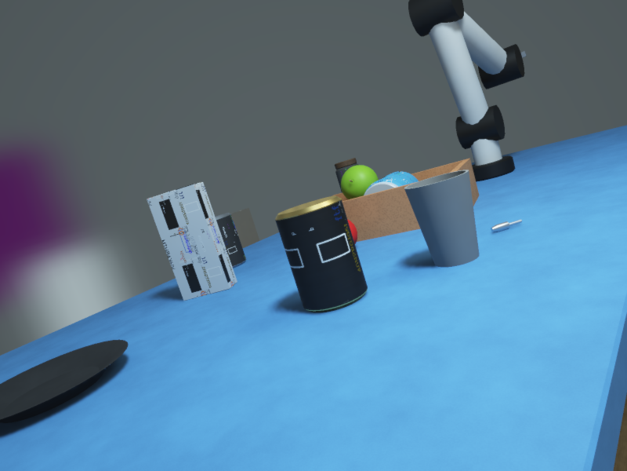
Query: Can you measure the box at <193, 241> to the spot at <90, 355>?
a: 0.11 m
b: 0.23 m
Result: b
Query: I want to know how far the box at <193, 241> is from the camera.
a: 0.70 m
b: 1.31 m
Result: a
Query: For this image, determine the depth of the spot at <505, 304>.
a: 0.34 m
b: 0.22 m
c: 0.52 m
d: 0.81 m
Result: a
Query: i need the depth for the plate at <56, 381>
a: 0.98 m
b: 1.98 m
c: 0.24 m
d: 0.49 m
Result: d
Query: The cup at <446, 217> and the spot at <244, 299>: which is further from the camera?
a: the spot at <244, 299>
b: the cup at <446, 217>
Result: a
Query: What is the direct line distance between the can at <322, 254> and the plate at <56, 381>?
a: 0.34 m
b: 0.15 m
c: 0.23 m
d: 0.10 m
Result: a
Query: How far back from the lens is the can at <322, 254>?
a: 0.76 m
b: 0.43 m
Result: b
